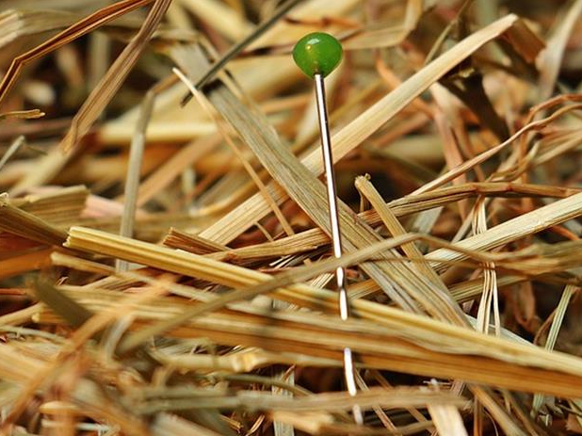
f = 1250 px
What's the range from the camera to the green plastic bead at column 317, row 54? Answer in a sentence.
The green plastic bead at column 317, row 54 sits about 4.3 inches away.
Distance from camera: which is greater, pixel column 126, row 344 or the dried grass blade at column 363, row 124? Tell me briefly.
The dried grass blade at column 363, row 124, by depth.
The metal needle at column 335, row 232 and pixel column 180, row 125: which one is nearer to the camera? Answer in a sentence.
The metal needle at column 335, row 232 is closer to the camera.
How far is it from the green plastic bead at column 317, row 54 over to the metal needle at column 335, row 232? Tell me briefly.
approx 0.6 inches
